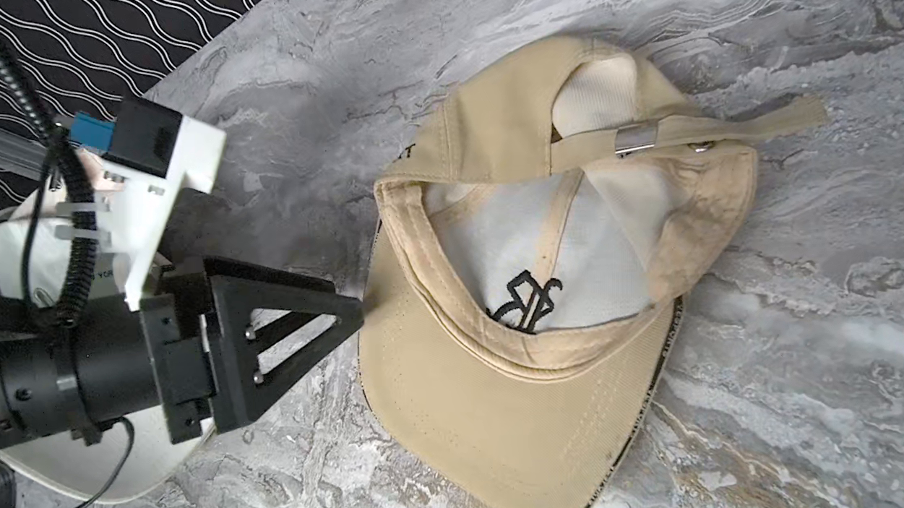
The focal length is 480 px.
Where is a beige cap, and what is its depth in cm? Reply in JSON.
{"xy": [566, 195], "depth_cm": 31.0}
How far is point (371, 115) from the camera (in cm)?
42.7
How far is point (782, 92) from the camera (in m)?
0.263
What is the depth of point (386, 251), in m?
0.333
